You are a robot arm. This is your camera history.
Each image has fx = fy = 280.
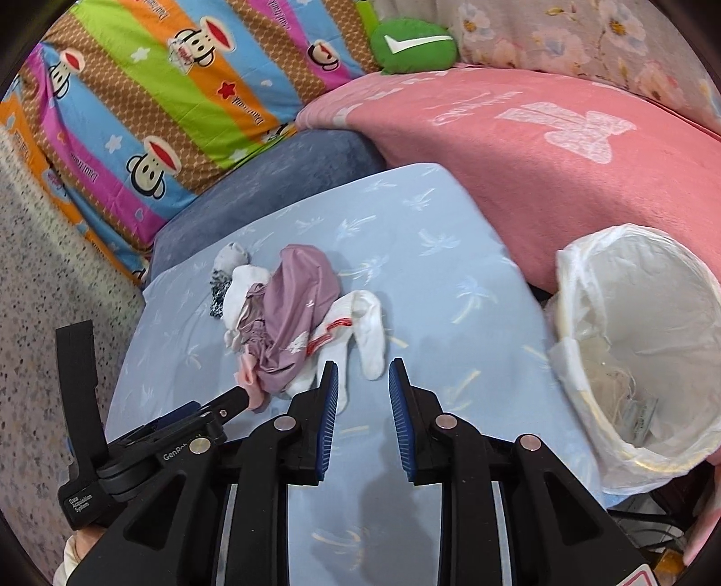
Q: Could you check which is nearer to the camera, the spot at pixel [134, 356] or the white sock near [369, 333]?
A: the white sock near [369, 333]
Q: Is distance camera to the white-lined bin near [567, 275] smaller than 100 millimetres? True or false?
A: false
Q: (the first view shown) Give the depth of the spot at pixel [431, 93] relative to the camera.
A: around 538 millimetres
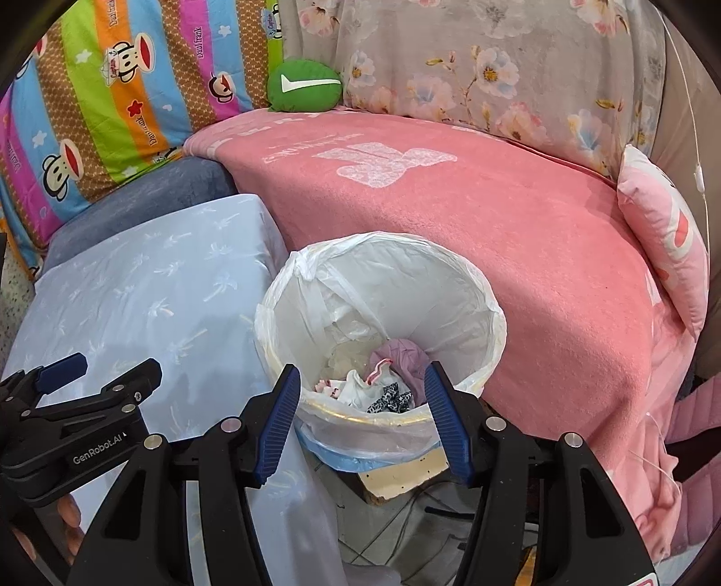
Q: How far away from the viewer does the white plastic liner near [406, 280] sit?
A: around 383 millimetres
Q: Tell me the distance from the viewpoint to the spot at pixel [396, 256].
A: around 366 millimetres
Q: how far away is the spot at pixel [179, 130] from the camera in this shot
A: around 787 millimetres
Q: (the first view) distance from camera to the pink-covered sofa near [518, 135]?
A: around 299 millimetres
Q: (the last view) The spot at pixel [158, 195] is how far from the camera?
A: around 615 millimetres
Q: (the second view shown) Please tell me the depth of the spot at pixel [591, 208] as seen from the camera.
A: around 401 millimetres
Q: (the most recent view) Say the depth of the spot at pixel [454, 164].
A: around 495 millimetres
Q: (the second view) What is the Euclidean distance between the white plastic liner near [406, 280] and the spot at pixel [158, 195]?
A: around 759 millimetres
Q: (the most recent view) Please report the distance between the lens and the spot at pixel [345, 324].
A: around 424 millimetres
